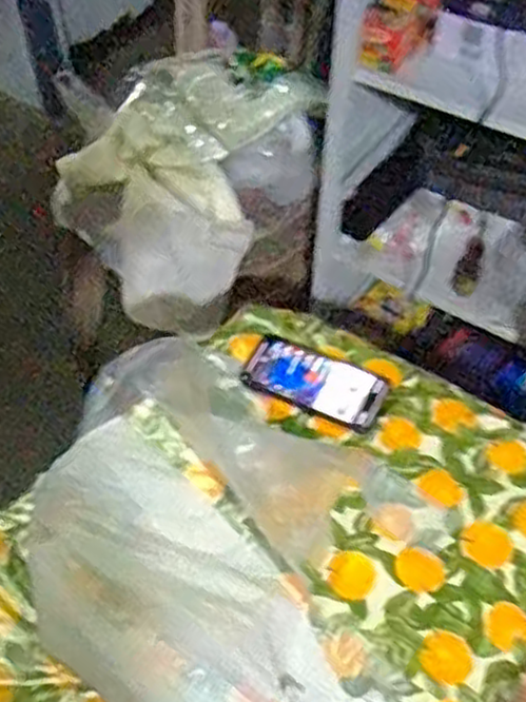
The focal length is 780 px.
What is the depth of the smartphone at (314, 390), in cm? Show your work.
Edge pixels: (249, 357), (380, 410)
Actual size across the view ≈ 16.2 cm
Size in pixels = √((380 − 249)² + (410 − 357)²) = 141 px
Depth = focal length × actual size ÷ size in pixels = 780 × 16.2 ÷ 141 = 89.6 cm
